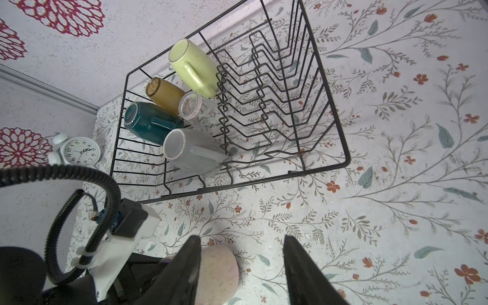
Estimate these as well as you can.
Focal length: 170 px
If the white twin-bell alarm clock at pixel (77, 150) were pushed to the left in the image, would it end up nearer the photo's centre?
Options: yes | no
no
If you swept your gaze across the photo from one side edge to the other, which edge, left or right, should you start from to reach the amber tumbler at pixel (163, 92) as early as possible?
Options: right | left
left
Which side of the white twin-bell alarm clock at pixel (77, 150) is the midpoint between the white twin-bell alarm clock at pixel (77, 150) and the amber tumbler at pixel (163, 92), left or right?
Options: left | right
right
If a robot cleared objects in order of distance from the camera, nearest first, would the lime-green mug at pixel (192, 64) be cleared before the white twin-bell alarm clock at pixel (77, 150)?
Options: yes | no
yes
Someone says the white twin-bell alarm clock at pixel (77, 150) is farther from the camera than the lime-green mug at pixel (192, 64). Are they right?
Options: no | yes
yes
